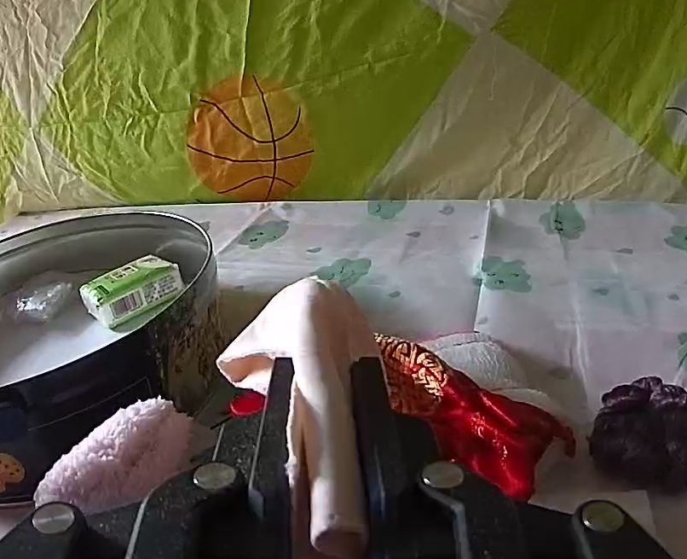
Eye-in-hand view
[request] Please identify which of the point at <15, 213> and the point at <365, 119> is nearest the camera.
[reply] point at <365, 119>
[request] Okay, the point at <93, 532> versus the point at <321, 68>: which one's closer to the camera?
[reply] point at <93, 532>
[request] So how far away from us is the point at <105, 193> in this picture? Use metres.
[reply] 0.618
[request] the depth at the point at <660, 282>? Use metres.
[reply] 0.329
